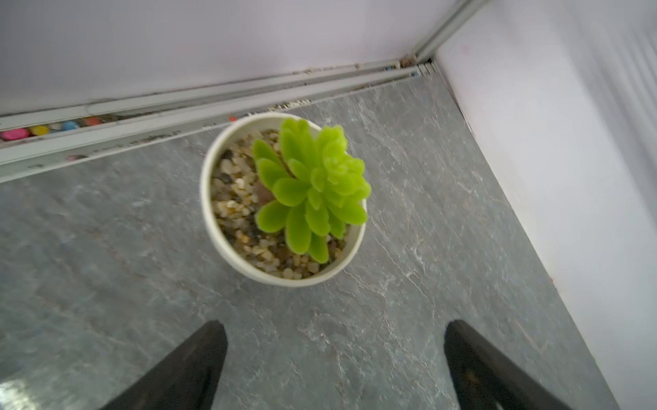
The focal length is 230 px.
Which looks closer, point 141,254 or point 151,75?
point 141,254

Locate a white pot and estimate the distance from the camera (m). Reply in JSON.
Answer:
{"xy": [205, 199], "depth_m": 0.100}

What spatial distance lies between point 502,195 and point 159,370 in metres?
0.569

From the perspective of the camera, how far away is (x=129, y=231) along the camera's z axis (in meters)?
0.149

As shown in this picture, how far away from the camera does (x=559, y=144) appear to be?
0.418 m

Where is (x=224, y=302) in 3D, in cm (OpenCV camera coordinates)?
(-7.7, 6.8, 16.6)

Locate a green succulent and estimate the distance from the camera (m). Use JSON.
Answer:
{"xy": [312, 184], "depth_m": 0.097}

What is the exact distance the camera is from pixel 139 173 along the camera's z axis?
161 millimetres

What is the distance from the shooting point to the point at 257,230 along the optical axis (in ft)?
0.382

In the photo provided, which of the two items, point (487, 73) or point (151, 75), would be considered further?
point (487, 73)

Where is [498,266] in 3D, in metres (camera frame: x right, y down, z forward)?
(0.278, 0.100, 0.383)

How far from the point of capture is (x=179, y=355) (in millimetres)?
78

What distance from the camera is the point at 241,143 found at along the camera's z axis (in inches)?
4.99

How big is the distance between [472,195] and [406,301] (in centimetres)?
24.7

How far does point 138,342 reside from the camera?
13.7 centimetres

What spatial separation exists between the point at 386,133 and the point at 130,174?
11.09 inches

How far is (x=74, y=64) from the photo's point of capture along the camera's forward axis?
16.2cm

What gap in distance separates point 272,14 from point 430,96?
0.313 meters

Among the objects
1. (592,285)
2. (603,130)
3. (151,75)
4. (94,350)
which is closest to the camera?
(94,350)
